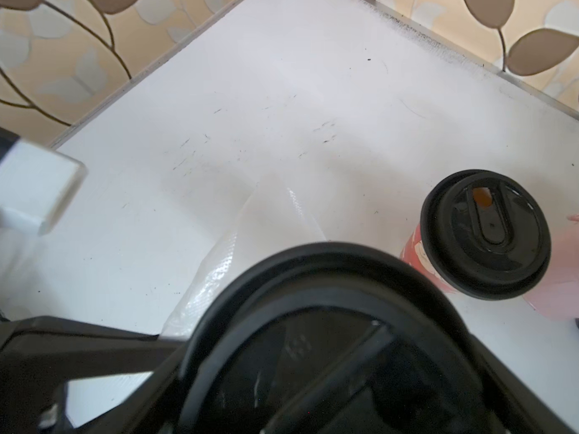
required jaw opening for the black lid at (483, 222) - 8.3 centimetres
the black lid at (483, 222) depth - 19.5 centimetres
